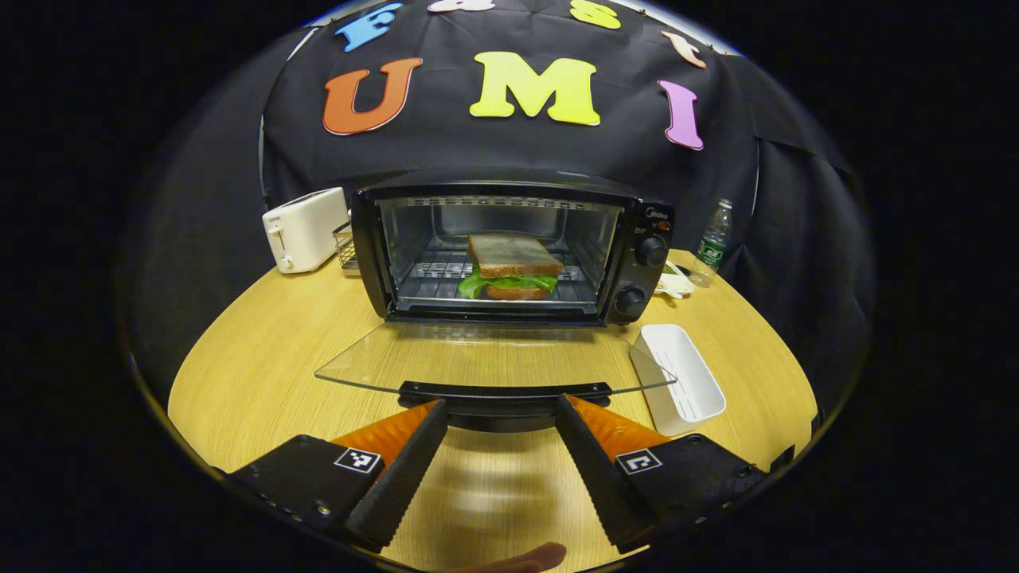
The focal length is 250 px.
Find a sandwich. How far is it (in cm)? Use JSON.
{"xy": [518, 269], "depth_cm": 27.8}
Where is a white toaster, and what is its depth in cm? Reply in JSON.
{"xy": [302, 221], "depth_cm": 35.5}
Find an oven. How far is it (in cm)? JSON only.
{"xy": [599, 225], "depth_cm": 28.0}
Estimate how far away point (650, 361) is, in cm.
22.3
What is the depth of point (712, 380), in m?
0.183
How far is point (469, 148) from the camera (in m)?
0.529
